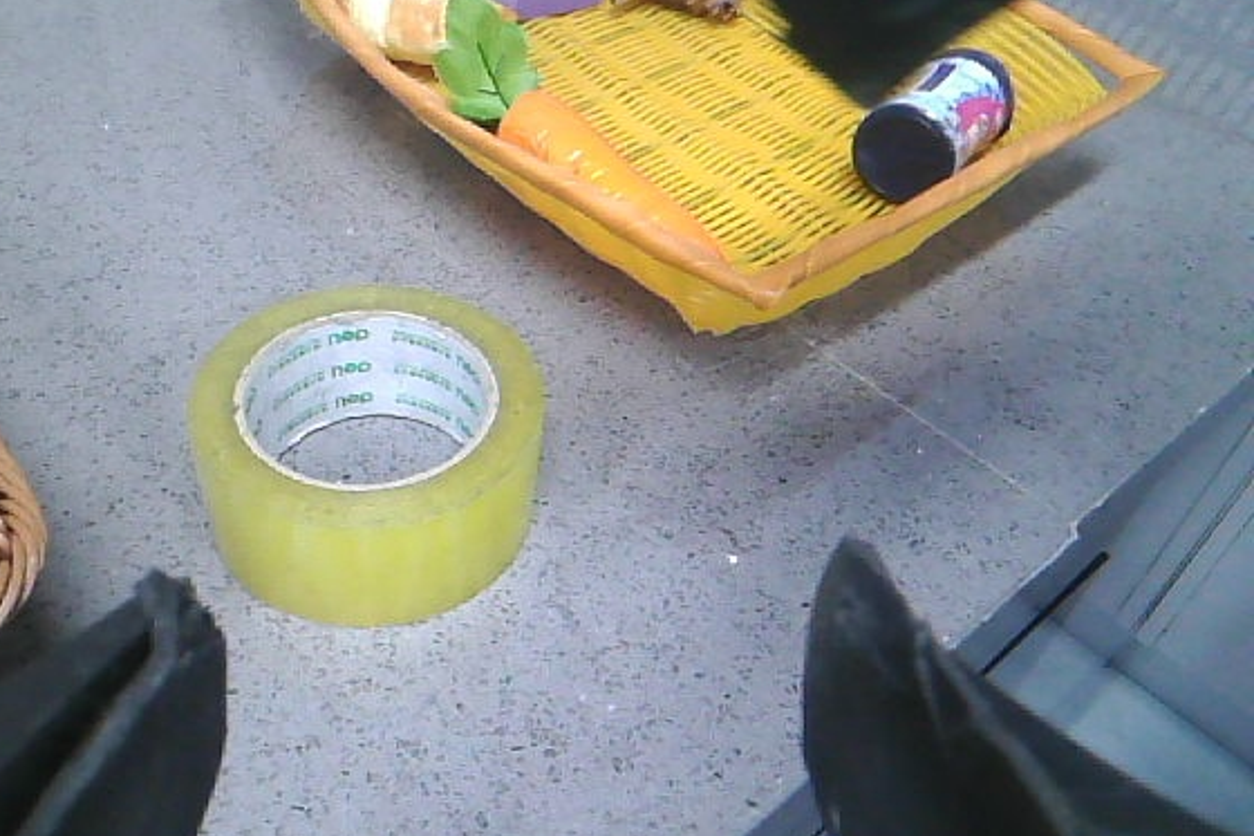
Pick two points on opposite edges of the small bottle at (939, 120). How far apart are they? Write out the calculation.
Real size ≈ 8.5 cm
Opposite edges: (865, 180), (1006, 67)
Apparent size = √((1006 − 865)² + (180 − 67)²) = 181 px
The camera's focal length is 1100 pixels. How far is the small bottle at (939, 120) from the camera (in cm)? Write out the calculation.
Depth = focal length × real size ÷ apparent size = 1100 × 8.5 ÷ 181 = 51.7 cm
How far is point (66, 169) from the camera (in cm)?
50.8
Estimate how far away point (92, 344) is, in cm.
42.6
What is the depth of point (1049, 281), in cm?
48.8
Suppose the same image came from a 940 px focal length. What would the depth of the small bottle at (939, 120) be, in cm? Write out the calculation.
Depth = focal length × real size ÷ apparent size = 940 × 8.5 ÷ 181 = 44.1 cm
